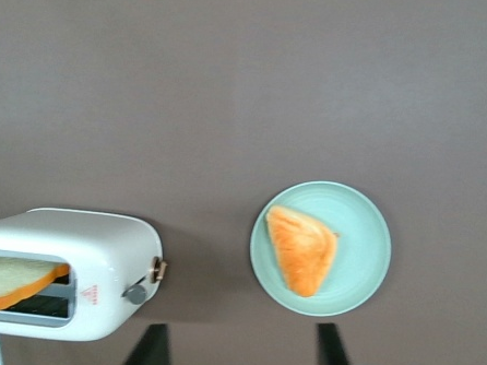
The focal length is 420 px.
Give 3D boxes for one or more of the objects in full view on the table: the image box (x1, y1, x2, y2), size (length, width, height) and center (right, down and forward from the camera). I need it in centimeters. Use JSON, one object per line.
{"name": "light green plate", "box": [250, 181, 391, 316], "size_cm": [19.9, 19.6, 1.6], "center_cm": [11.3, 9.8, 61.6]}

